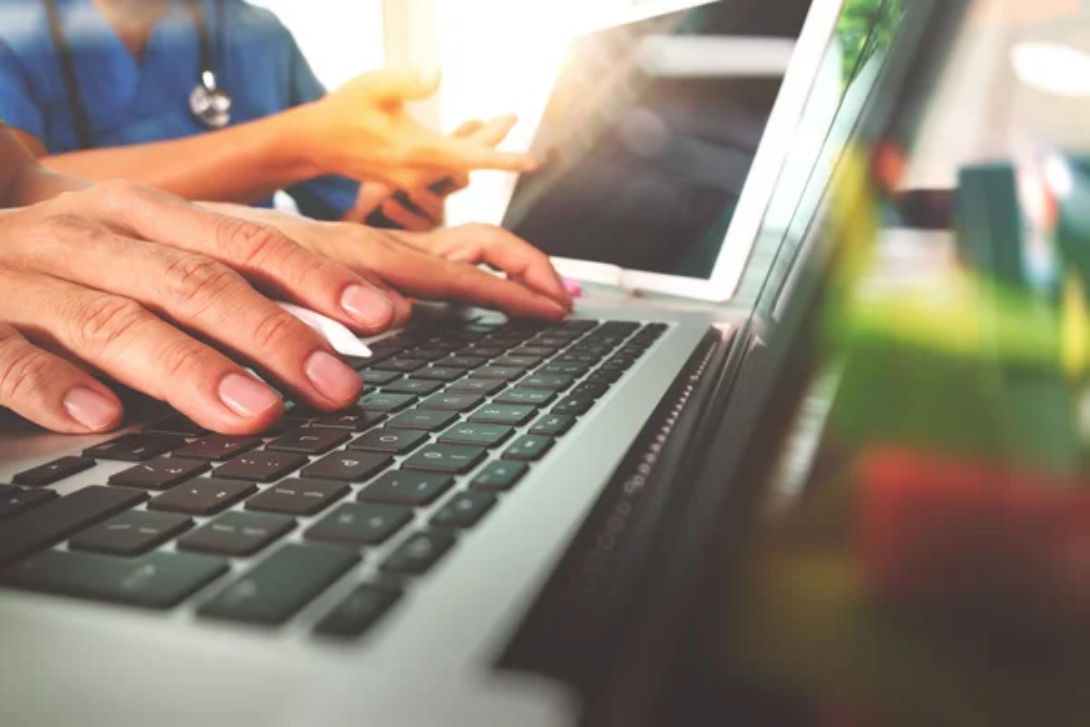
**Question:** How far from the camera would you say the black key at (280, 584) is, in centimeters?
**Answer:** 13.1

